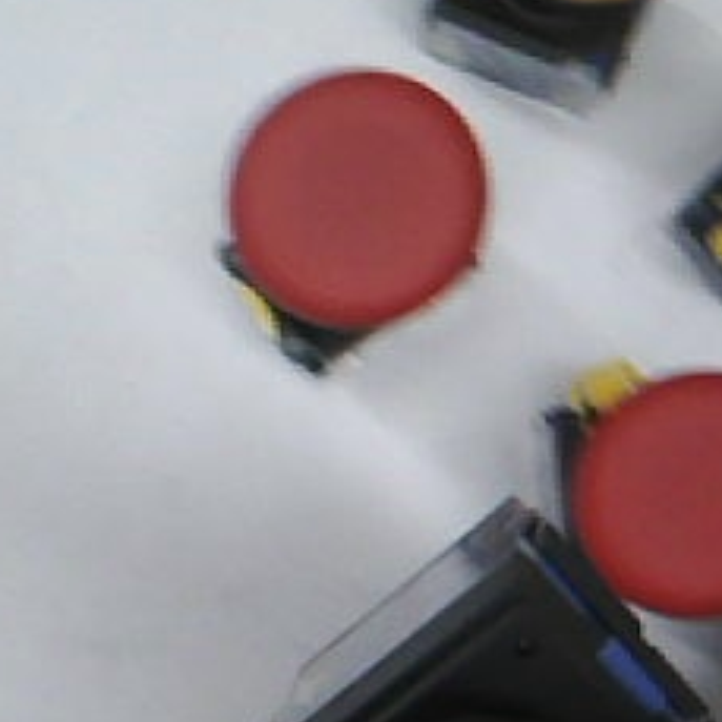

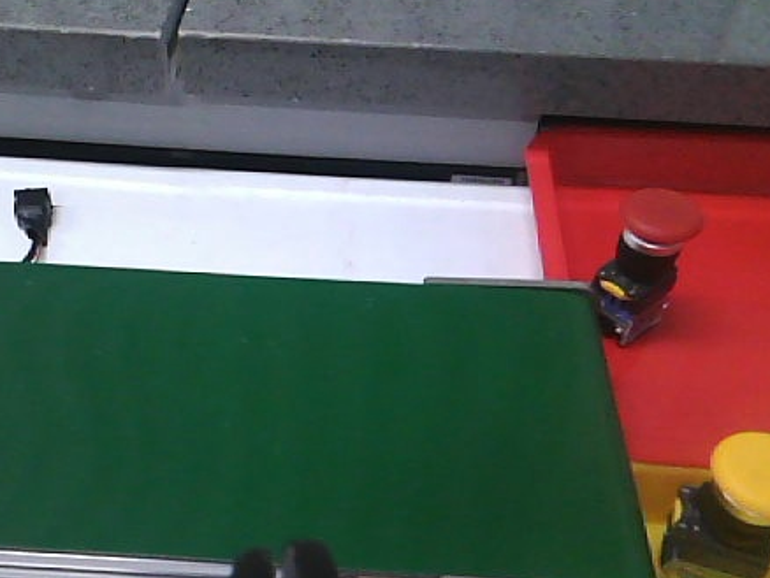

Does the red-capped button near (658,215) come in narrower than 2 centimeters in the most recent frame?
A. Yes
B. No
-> B. No
